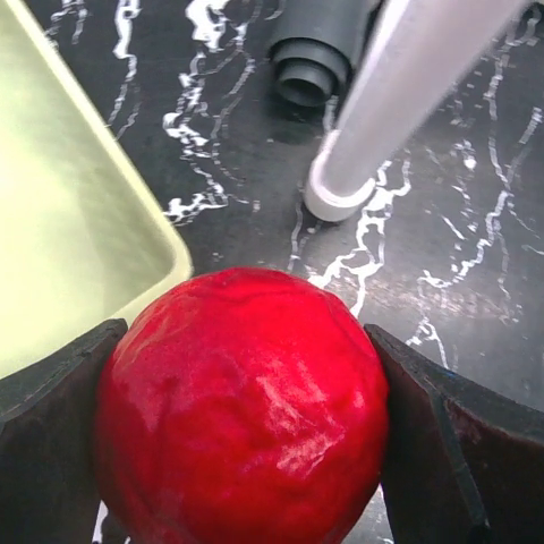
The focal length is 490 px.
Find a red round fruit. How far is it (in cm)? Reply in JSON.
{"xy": [243, 416], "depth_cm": 9.3}
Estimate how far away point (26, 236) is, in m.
0.299
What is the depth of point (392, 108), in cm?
15.9
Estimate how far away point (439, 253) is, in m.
0.304
